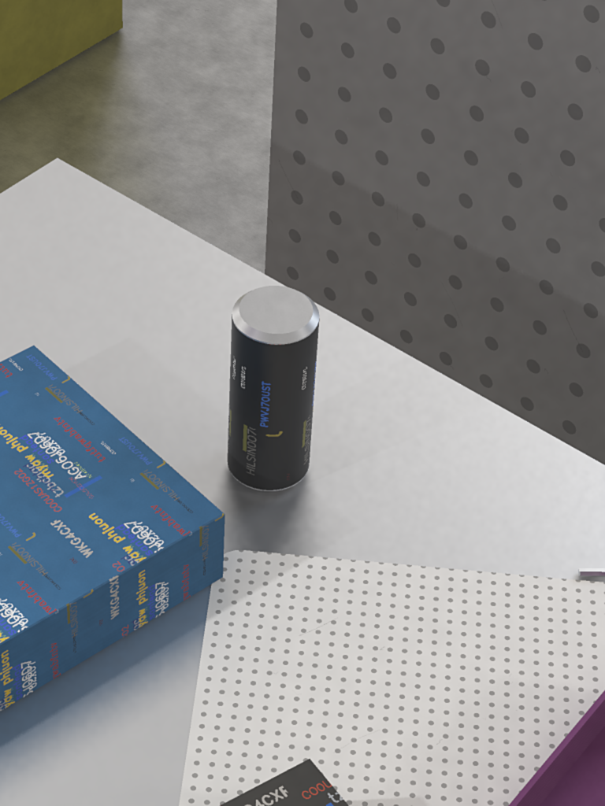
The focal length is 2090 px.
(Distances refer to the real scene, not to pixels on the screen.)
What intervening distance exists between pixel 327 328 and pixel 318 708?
336 mm

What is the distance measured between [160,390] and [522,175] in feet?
1.374

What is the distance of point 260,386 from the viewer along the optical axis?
1.275 metres

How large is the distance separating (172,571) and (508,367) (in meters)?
0.631

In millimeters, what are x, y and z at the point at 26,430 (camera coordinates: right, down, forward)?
(-170, 17, 1290)

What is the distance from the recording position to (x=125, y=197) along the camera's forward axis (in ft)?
5.113

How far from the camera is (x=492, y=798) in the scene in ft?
3.849

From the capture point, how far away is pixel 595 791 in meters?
1.176

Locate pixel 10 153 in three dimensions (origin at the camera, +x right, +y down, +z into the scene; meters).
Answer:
(-0.437, -0.374, 3.134)

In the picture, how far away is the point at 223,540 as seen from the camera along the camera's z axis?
4.137ft

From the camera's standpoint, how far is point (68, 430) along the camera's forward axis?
1.291m

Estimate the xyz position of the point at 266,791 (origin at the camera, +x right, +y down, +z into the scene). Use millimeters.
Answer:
(-19, 208, 1118)

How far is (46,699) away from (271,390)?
0.230 m

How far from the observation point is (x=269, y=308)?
1267mm

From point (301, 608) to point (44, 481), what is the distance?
173 mm

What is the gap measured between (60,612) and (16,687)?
53 millimetres

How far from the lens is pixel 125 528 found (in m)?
1.233

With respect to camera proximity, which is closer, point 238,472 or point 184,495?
point 184,495

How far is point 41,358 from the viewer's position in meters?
1.338
